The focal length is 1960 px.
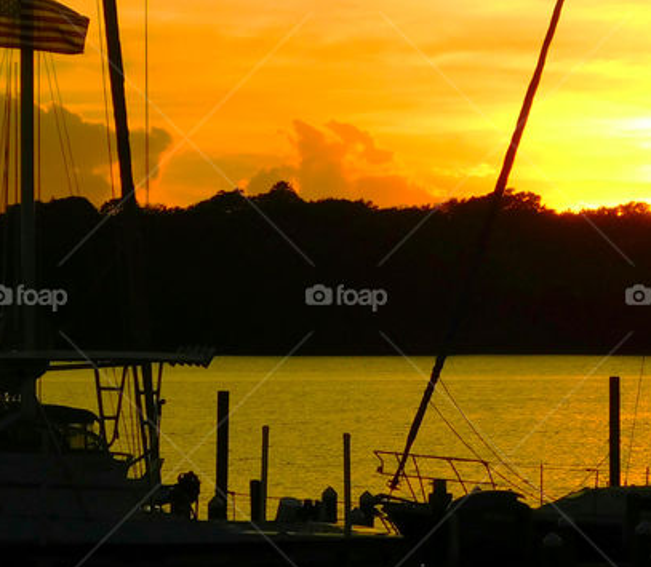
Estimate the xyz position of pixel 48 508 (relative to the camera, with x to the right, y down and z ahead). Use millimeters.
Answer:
(-3795, 3084, 27101)

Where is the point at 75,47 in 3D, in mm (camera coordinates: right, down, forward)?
(-3666, -3475, 28638)

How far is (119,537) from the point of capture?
27003mm

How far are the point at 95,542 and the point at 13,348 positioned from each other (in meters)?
3.12

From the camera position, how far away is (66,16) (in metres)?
28.7

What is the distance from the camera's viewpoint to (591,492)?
121 ft

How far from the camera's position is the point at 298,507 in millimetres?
32963

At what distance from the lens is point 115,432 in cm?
2847

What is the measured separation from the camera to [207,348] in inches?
1118

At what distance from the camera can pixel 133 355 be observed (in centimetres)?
2763

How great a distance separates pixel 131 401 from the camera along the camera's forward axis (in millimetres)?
28731

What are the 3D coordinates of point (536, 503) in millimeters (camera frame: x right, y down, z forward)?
(7068, 7370, 66278)

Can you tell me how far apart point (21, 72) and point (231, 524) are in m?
7.26

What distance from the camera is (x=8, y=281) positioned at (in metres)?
29.0

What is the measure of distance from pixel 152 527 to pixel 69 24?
744cm

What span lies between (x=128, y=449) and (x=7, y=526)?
8.71 ft
